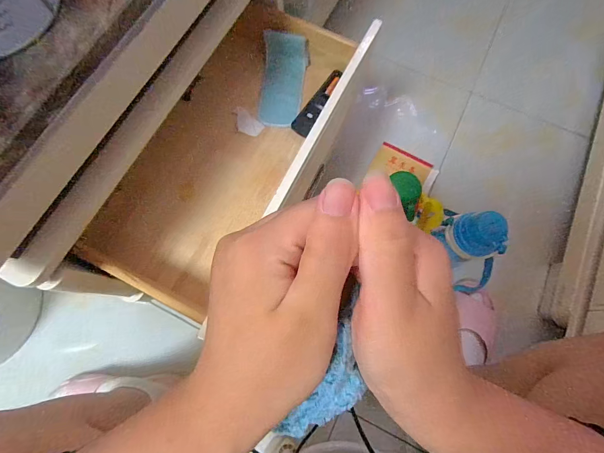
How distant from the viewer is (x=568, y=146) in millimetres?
768

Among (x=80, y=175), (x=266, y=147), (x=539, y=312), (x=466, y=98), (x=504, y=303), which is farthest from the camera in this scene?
(x=466, y=98)

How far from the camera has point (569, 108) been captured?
0.768m

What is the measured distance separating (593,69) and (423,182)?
589 millimetres

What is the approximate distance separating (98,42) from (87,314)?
628mm

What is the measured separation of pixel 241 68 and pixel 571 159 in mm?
791

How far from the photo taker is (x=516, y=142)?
80.7cm

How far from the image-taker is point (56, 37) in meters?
0.275

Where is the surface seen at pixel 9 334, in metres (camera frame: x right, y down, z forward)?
(-0.541, 0.200, 0.586)

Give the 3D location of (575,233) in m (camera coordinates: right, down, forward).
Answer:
(0.550, 0.015, 0.638)

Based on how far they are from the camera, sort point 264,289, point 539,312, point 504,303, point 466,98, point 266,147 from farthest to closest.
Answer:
point 466,98
point 504,303
point 539,312
point 266,147
point 264,289

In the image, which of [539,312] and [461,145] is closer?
[539,312]

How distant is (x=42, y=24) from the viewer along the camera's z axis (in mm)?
271

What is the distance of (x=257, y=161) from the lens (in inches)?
22.16

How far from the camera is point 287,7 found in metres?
0.625

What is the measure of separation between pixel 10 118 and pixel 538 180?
3.289 feet

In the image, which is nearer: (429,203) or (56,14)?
(56,14)

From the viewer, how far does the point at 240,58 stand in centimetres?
61.2

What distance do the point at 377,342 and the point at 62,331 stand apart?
780mm

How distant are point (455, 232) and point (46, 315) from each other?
2.683ft

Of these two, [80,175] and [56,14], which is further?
[80,175]

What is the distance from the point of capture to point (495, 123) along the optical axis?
2.611 feet

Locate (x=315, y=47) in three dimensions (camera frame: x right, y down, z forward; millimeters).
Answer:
(25, -332, 588)
